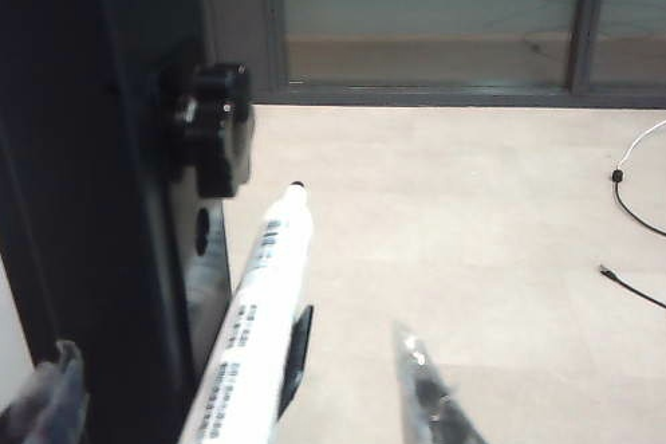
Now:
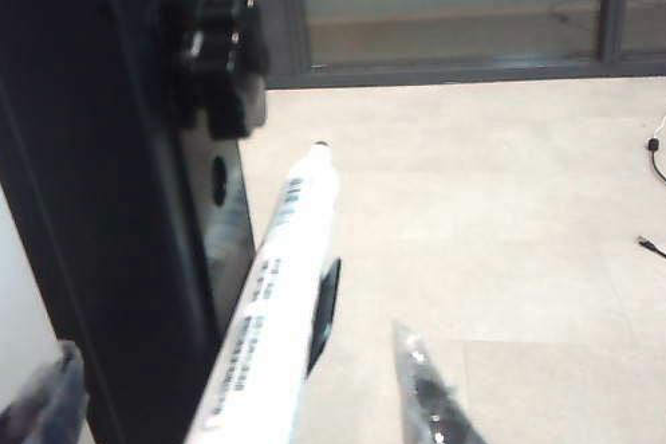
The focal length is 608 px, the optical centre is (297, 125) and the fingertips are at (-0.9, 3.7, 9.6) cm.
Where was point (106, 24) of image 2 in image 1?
[111, 101]
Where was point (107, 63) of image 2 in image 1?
[107, 129]
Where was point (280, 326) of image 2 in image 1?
[254, 374]
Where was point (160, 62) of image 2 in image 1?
[155, 126]
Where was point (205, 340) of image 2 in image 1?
[183, 383]
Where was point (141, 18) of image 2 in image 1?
[141, 88]
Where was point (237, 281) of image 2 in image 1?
[214, 324]
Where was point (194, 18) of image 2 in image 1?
[189, 85]
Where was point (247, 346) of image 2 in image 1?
[222, 393]
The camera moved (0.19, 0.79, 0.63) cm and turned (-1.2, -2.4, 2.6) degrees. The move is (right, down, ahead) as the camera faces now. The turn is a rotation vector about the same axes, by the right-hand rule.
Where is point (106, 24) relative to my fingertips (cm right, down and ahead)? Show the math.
Same point in image 1: (111, 101)
Lens distortion: small
With the camera's turn undone = (111, 101) rotated by (1.2, 2.4, -2.6) degrees = (137, 96)
Disparity in y = 96 - 24 = 72 px
Pixels from centre = 96 - 125 = -29 px
Depth = (focal length * move down - pixels from centre * move ahead) / disparity = (608 * 0.79 - (-29) * 0.63) / 72 = (480.32 - (-18.27)) / 72 = 498.59 / 72 = 6.9 cm
Right of the camera = (x - centre x) * depth / focal length = (106 - 297) * 6.9 / 608 = -2.2 cm
Down from the camera = (y - centre y) * depth / focal length = (24 - 125) * 6.9 / 608 = -1.1 cm
Offset = (right, down, depth) - fingertips = (-2.2, -1.1, 6.9) - (-0.9, 3.7, 9.6) = (-1.3, -4.8, -2.7) cm
Between the fingers? no
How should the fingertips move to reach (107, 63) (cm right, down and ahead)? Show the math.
Same point in image 1: (107, 129)
Lens distortion: small
With the camera's turn undone = (107, 129) rotated by (1.2, 2.4, -2.6) degrees = (135, 124)
Disparity in y = 124 - 63 = 61 px
Pixels from centre = 124 - 125 = -1 px
Depth = (focal length * move down - pixels from centre * move ahead) / disparity = (608 * 0.79 - (-1) * 0.63) / 61 = (480.32 - (-0.63)) / 61 = 480.95 / 61 = 7.9 cm
Right of the camera = (x - centre x) * depth / focal length = (107 - 297) * 7.9 / 608 = -2.5 cm
Down from the camera = (y - centre y) * depth / focal length = (63 - 125) * 7.9 / 608 = -0.8 cm
Offset = (right, down, depth) - fingertips = (-2.5, -0.8, 7.9) - (-0.9, 3.7, 9.6) = (-1.6, -4.5, -1.7) cm
Between the fingers? no
